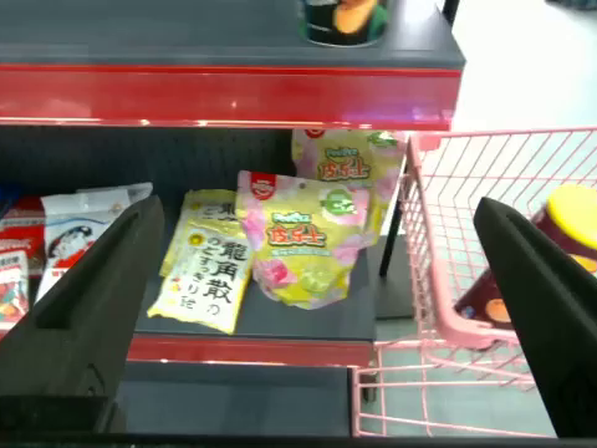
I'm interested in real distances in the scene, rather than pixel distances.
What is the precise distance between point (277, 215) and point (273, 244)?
4.5cm

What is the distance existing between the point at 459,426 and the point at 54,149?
1013 millimetres

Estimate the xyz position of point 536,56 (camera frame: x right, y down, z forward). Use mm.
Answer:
(1329, -937, 2323)

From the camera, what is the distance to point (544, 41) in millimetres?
2426

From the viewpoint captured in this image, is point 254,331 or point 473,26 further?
point 473,26

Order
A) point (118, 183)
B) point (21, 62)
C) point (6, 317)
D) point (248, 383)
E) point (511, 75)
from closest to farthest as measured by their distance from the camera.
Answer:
1. point (21, 62)
2. point (6, 317)
3. point (118, 183)
4. point (248, 383)
5. point (511, 75)

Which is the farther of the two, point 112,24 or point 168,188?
point 168,188

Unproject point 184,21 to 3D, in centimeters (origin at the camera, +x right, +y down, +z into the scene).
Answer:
(-8.7, -15.4, 30.8)

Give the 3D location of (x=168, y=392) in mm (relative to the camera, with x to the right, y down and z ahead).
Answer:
(-290, 375, 894)

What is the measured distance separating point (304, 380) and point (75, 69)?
0.81m

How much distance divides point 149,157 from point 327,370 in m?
0.60

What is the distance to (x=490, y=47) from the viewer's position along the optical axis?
7.802 ft

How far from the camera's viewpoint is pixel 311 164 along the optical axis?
0.64 meters

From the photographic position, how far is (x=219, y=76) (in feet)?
0.90

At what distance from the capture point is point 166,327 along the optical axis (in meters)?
0.59

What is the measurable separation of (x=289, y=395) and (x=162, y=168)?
1.811 feet

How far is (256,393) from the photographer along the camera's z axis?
0.90 metres

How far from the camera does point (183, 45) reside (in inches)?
10.80

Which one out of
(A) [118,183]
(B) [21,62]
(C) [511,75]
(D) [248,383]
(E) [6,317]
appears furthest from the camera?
(C) [511,75]

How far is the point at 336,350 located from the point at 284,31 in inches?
17.48

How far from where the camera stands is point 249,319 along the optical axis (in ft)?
1.98

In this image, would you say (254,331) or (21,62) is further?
(254,331)

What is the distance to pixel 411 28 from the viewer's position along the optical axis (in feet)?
1.00
